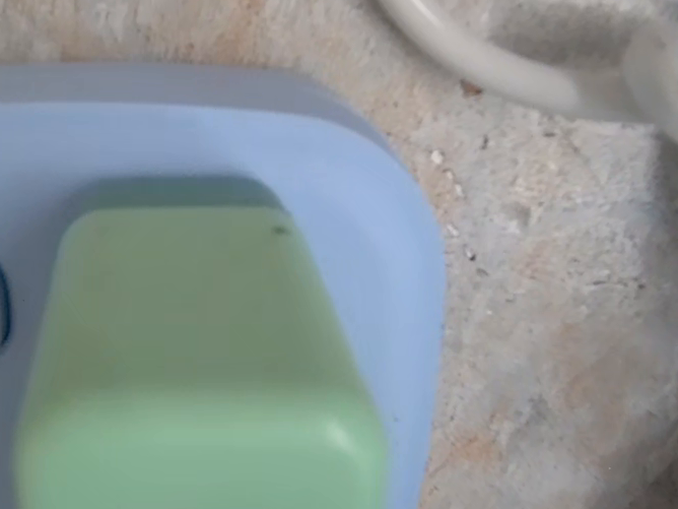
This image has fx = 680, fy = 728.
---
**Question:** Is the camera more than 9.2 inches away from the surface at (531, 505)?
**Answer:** No

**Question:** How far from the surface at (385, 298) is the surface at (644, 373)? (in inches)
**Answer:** Approximately 2.9 inches

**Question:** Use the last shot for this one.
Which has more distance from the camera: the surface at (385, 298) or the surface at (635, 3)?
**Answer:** The surface at (635, 3)

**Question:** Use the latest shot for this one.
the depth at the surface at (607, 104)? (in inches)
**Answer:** Approximately 4.2 inches

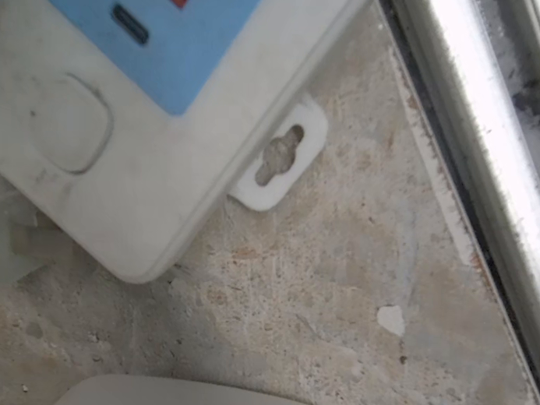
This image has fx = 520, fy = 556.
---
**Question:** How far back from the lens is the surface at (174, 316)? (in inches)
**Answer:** Approximately 5.6 inches

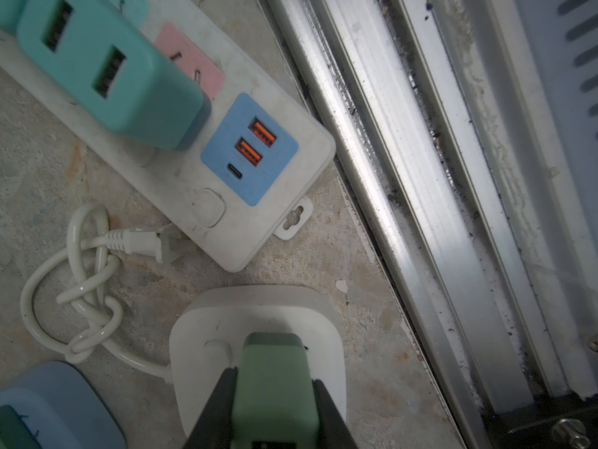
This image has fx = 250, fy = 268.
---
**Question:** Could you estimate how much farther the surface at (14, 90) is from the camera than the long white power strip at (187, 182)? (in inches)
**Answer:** Approximately 0.8 inches

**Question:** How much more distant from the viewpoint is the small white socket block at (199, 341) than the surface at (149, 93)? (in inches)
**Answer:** Approximately 1.9 inches

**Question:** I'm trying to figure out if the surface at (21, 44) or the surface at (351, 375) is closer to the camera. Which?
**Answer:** The surface at (21, 44)

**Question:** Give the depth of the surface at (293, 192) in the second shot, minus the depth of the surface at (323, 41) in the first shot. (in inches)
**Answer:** 1.0 inches

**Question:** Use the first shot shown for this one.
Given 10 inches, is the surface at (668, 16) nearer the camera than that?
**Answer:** Yes

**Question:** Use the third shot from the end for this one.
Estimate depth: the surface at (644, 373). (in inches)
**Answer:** Approximately 5.8 inches

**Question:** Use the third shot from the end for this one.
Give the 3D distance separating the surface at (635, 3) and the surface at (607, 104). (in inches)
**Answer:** Approximately 0.8 inches

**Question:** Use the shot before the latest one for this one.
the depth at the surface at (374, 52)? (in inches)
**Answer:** Approximately 5.2 inches

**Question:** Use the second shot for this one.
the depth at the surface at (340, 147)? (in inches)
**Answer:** Approximately 5.3 inches

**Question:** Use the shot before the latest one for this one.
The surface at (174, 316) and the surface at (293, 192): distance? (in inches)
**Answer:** Approximately 1.8 inches

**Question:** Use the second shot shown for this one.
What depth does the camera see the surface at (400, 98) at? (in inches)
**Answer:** Approximately 5.2 inches

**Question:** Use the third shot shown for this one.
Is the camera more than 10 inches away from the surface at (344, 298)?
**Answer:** No

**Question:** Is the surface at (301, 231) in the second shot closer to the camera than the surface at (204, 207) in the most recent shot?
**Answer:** No

